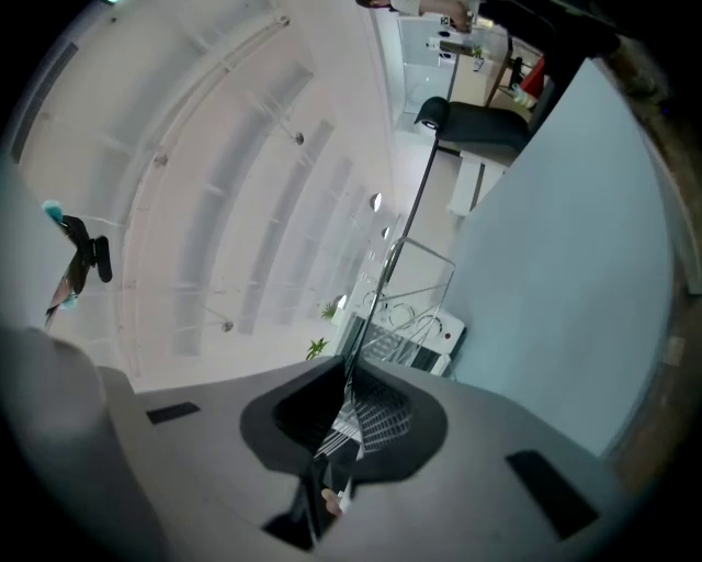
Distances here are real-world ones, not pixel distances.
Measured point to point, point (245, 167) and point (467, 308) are 315 cm apart.
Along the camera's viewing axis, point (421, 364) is 38 cm out.
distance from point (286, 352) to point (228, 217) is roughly 339 cm
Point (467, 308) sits 36 cm from the camera.
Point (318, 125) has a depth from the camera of 273 cm.
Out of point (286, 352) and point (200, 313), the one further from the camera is point (286, 352).
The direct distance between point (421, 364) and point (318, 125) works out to 427 cm.
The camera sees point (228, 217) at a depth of 219 cm.
